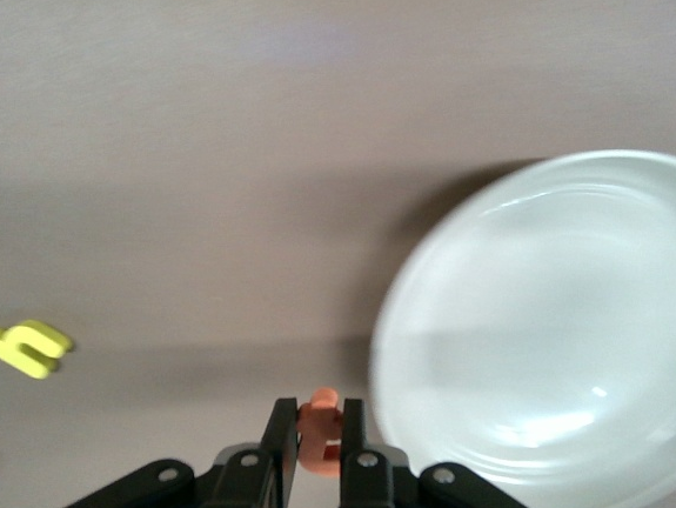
Q1. the point at (466,281) or the point at (444,13) nearer to camera
A1. point at (444,13)

Q2. What is the depth value of the point at (636,39), in inches?
A2. 7.6

Q3. For this image, determine the depth of the point at (49,120). Use inches.
A3. 7.7

Q4. depth of the point at (569,382)
Use inches.
A4. 9.3

Q5. distance from camera to the point at (65,436), in inches?
A5. 9.4

Q6. Is the point at (296,432) nearer than 10in to the camera or not? (Y/N)
A6. Y.

Q7. Report the point-to-point distance between the point at (466,281) and the point at (296,432). Use inches.
A7. 4.3

